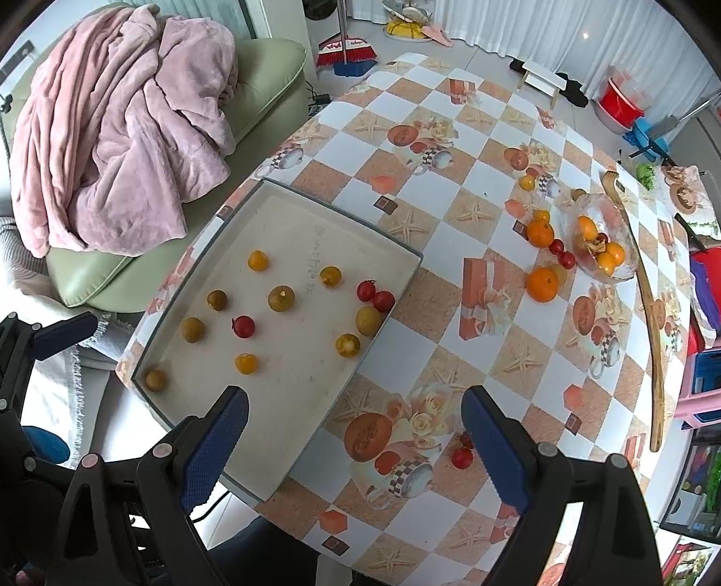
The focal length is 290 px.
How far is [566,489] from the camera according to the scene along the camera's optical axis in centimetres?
5.0

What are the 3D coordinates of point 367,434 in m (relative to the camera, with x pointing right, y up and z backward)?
(0.007, -0.139, -0.260)

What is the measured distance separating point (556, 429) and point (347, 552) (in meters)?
0.271

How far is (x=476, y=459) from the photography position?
246 mm

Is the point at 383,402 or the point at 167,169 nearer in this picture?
the point at 383,402

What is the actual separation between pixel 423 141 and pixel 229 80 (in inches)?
22.01

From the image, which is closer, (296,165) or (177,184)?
(296,165)

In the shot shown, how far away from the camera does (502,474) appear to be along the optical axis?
0.071 m

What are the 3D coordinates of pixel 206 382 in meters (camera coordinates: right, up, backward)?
(-0.170, -0.097, -0.277)

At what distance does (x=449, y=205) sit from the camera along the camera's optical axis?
1.107ft

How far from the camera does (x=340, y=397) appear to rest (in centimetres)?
25.1

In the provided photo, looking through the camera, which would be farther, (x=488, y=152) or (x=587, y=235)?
(x=488, y=152)

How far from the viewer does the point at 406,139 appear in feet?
1.230

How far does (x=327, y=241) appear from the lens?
32.1 cm

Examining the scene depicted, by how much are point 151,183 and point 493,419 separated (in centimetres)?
64.9

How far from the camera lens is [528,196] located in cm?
34.2

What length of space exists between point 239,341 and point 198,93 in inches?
19.78

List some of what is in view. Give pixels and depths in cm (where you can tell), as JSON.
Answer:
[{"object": "glass bowl", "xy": [606, 249]}, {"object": "long wooden stick", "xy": [646, 291]}, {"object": "shallow grey-rimmed tray", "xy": [399, 246], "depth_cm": 29.1}, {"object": "small red fruit", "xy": [461, 457], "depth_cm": 23.7}, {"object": "pink stool", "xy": [705, 381]}]
